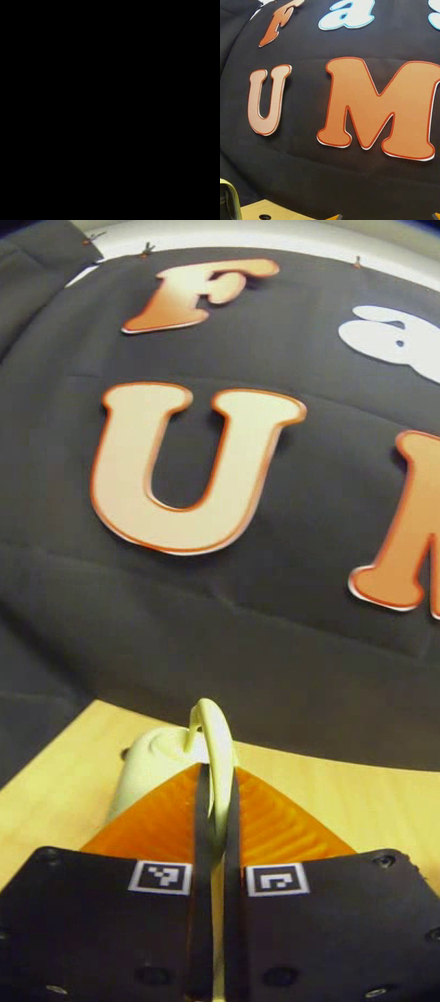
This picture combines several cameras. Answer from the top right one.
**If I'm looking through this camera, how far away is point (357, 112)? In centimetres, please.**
I'd say 50.1 centimetres.

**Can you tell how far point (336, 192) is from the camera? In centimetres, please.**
The camera is 53.2 centimetres from point (336, 192).

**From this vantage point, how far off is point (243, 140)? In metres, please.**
About 0.743 metres.

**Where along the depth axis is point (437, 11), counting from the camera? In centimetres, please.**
Around 44.5 centimetres.

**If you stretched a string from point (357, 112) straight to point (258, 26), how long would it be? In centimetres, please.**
Best guess: 88.4 centimetres.

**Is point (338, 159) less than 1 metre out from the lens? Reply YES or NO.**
YES.

